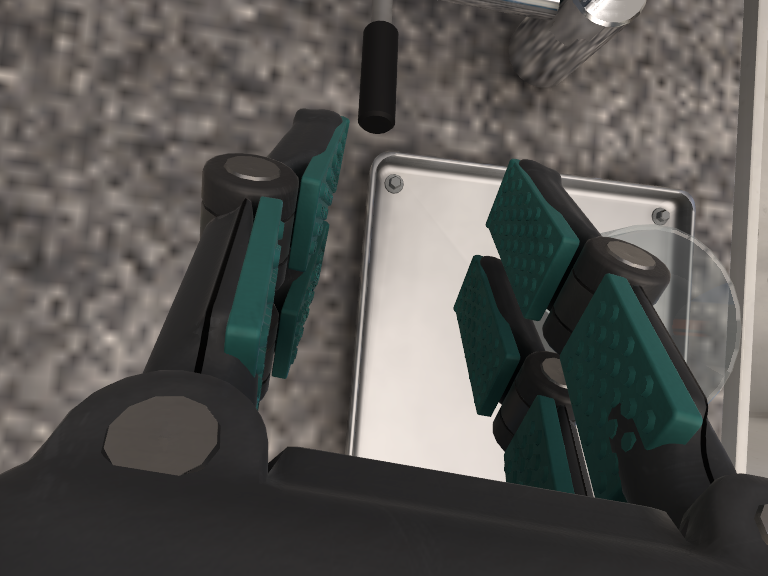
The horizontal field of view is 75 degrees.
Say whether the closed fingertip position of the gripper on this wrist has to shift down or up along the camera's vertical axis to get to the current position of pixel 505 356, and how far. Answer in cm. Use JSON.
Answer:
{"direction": "down", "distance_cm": 2.4}

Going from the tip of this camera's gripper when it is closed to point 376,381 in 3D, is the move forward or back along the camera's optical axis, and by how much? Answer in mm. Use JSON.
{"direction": "forward", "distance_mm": 110}

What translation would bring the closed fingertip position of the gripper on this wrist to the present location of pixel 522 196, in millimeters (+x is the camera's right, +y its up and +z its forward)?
(27, 13, -10)

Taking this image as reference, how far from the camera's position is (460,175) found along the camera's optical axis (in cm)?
24.7

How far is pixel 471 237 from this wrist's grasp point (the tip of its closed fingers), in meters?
0.13

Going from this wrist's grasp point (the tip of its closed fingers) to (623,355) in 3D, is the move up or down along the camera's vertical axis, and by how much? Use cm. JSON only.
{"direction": "down", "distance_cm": 1.9}

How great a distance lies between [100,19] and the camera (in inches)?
8.90

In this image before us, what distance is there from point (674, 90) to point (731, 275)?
13.9 centimetres

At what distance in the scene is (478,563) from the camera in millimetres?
34

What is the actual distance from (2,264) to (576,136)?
0.28 meters

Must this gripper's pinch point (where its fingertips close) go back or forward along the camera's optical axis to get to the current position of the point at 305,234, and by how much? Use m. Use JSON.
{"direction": "back", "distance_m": 0.034}

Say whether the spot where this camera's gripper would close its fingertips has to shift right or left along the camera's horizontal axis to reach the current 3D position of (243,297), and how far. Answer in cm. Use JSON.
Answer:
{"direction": "left", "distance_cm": 2.2}

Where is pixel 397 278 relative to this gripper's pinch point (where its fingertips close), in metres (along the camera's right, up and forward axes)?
(0.000, -0.005, 0.113)

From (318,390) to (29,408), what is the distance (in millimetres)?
125

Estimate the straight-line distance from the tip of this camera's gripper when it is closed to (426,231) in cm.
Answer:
11.8

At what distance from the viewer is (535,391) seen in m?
0.10

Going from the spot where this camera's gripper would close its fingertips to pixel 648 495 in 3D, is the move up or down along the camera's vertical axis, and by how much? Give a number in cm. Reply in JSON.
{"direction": "down", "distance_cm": 3.3}

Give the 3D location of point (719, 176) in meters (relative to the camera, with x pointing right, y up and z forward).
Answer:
(0.185, 0.062, 0.276)

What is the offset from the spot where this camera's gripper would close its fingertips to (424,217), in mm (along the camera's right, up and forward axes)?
(14, 25, 116)

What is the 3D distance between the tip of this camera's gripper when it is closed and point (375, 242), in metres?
0.11
